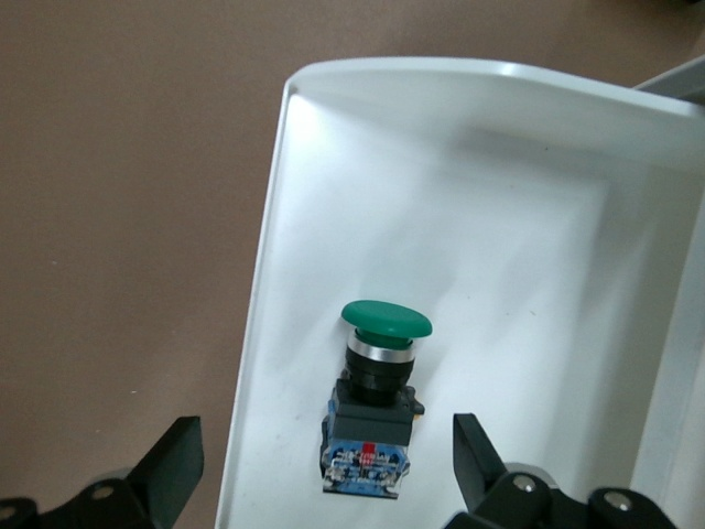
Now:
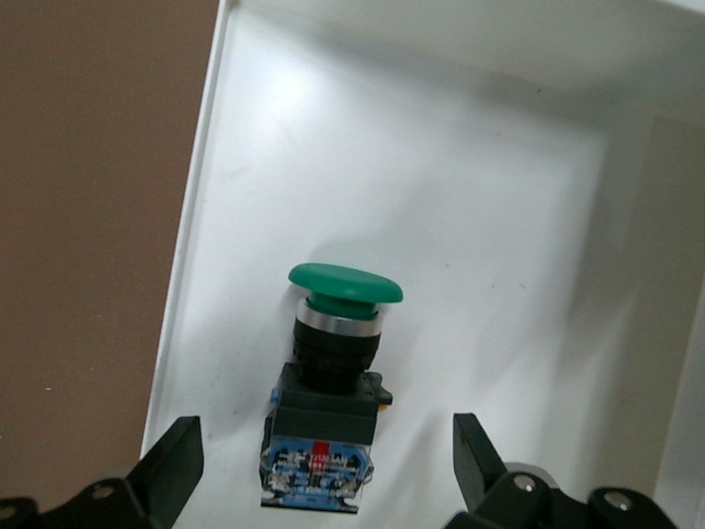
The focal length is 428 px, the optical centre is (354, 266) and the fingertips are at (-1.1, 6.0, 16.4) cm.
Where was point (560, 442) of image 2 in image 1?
[564, 444]
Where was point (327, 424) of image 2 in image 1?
[373, 430]
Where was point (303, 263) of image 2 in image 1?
[352, 302]
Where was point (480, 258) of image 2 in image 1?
[496, 290]
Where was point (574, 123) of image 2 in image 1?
[578, 174]
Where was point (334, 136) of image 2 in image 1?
[376, 195]
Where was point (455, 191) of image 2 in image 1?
[475, 235]
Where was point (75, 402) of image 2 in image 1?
[155, 403]
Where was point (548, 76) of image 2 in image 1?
[555, 136]
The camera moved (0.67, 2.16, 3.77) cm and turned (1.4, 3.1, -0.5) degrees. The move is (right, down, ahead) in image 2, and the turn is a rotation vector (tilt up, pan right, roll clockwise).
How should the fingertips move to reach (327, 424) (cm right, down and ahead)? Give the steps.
Match in image 1: (373, 430)
Lens distortion: small
Without the rotation = (373, 430) rotated by (-1.4, -3.1, 0.5) degrees = (348, 442)
Disparity in x = 348 - 327 = 21 px
Pixels from centre = 348 - 354 = -6 px
Depth = (focal length · move right - pixels from centre · move ahead) / disparity = (428 · 0.67 - (-6) · 3.77) / 21 = (286.76 - (-22.62)) / 21 = 309.38 / 21 = 14.7 cm
Right of the camera = (x - centre x) · depth / focal length = (327 - 354) · 14.7 / 428 = -0.9 cm
Down from the camera = (y - centre y) · depth / focal length = (424 - 266) · 14.7 / 428 = 5.4 cm
From the fingertips = (right, down, depth) - fingertips = (-0.9, 5.4, 14.7) - (-1.1, 6.0, 16.4) = (0.2, -0.6, -1.7) cm
Would closing now pinch that exact spot? yes
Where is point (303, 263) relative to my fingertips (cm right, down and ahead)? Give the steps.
Match in image 1: (352, 302)
Lens distortion: small
Without the rotation = (352, 302) rotated by (-1.4, -3.1, 0.5) degrees = (328, 313)
Disparity in y = 313 - 263 = 50 px
Pixels from centre = 313 - 266 = 47 px
Depth = (focal length · move down - pixels from centre · move ahead) / disparity = (428 · 2.16 - 47 · 3.77) / 50 = (924.48 - 177.19) / 50 = 747.29 / 50 = 14.9 cm
Right of the camera = (x - centre x) · depth / focal length = (303 - 354) · 14.9 / 428 = -1.8 cm
Down from the camera = (y - centre y) · depth / focal length = (263 - 266) · 14.9 / 428 = -0.1 cm
From the fingertips = (right, down, depth) - fingertips = (-1.8, -0.1, 14.9) - (-1.1, 6.0, 16.4) = (-0.7, -6.1, -1.5) cm
Would closing now pinch that exact spot? no
